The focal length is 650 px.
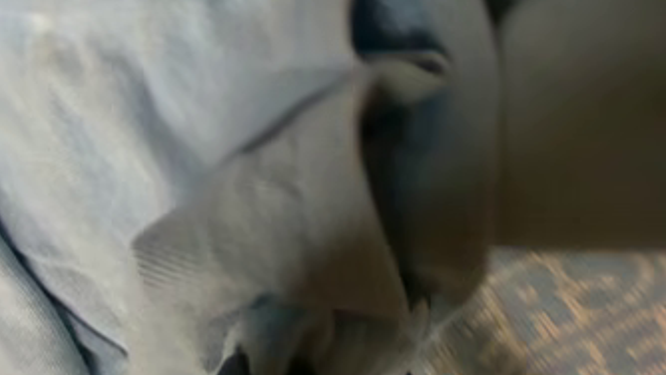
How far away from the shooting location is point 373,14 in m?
0.094

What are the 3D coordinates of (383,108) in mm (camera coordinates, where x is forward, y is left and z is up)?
(99, -7, 12)

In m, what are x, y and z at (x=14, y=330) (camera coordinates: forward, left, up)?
(0.159, 0.081, -0.036)

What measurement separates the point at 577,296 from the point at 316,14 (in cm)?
5.8

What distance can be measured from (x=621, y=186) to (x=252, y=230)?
2.12 inches

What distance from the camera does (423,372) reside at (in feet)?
0.384

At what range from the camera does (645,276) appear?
96 millimetres

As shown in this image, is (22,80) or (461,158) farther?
(22,80)

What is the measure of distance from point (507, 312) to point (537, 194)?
0.88 inches

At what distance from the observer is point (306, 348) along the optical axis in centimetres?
10.2

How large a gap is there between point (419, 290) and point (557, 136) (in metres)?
0.034

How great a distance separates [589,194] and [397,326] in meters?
0.036

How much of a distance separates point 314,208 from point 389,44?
2.7 cm

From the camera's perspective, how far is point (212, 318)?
0.112 metres

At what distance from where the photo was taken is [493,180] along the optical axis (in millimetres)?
98

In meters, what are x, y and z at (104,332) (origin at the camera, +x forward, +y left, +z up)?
(0.154, 0.055, -0.035)

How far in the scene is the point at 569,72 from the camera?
0.286 feet

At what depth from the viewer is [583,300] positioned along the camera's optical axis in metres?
0.102

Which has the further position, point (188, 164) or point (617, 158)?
point (188, 164)

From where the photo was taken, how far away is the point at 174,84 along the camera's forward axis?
115 mm
